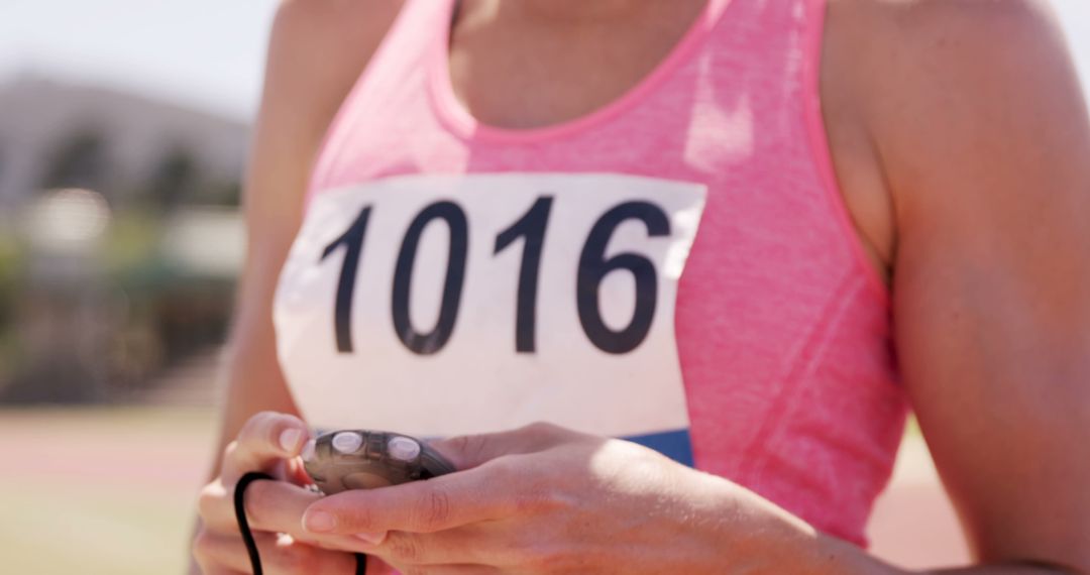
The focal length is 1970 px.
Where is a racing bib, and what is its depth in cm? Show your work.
Location: (493, 304)
Opposite edges: (274, 314), (676, 298)
Apparent span = √((676 - 274)² + (314 - 298)²) = 402 px
Real span ≈ 21.0 cm
Depth = focal length × real span / apparent span = 1970 × 21.0 / 402 = 102.9 cm
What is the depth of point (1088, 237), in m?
0.972
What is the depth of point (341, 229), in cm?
108.4
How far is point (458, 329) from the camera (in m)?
1.023
